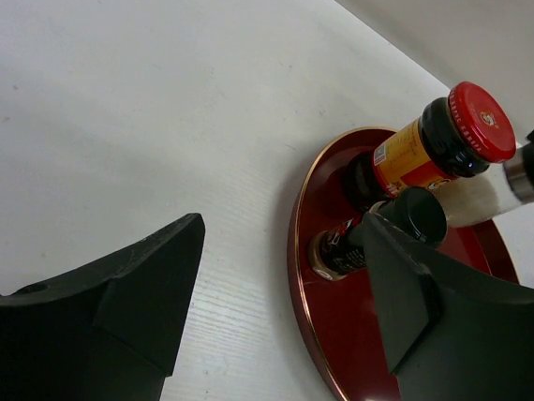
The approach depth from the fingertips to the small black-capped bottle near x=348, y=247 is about 47 mm.
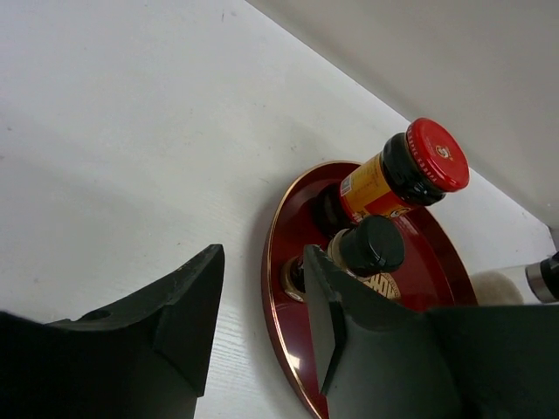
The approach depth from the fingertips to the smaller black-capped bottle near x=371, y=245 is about 42 mm.
